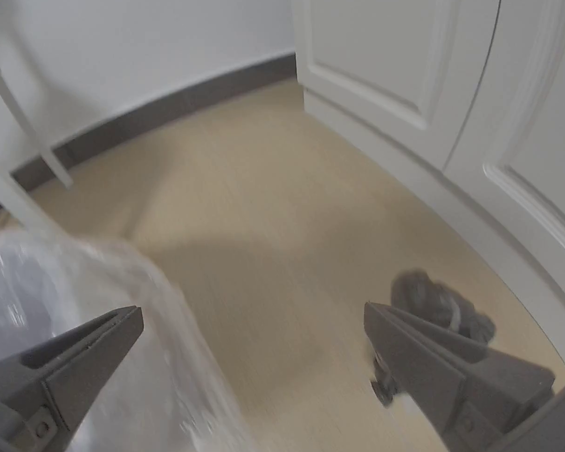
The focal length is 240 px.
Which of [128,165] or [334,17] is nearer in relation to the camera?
[334,17]

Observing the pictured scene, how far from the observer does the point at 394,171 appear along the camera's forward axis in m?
0.44

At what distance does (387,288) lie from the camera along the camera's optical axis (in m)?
0.34

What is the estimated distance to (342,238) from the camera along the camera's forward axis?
0.39 metres

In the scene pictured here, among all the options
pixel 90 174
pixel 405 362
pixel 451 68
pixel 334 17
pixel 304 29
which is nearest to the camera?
pixel 405 362

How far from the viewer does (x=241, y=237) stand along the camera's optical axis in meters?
0.40

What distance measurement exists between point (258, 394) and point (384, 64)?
1.596 ft

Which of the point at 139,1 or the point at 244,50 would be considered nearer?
the point at 139,1

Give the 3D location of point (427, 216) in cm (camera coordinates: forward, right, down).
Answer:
(39.4, 25.1, -1.0)

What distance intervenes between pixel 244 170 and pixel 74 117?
0.50m

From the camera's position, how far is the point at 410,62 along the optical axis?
0.889ft

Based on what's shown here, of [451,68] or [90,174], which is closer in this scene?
[451,68]

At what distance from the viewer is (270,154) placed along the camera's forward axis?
511mm

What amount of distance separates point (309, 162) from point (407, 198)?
202mm

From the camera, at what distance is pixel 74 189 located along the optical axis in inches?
19.37

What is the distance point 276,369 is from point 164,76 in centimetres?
69.7

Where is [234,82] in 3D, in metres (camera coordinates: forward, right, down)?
(0.643, -0.139, -0.432)

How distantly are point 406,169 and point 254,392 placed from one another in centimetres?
41.5

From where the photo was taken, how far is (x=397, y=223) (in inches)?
15.50

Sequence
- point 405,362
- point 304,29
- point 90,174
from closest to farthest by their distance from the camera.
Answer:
point 405,362 → point 304,29 → point 90,174

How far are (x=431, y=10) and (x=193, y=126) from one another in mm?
603

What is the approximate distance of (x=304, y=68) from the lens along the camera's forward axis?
0.48 m

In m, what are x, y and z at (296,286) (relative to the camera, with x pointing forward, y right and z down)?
(0.348, 0.021, 0.087)
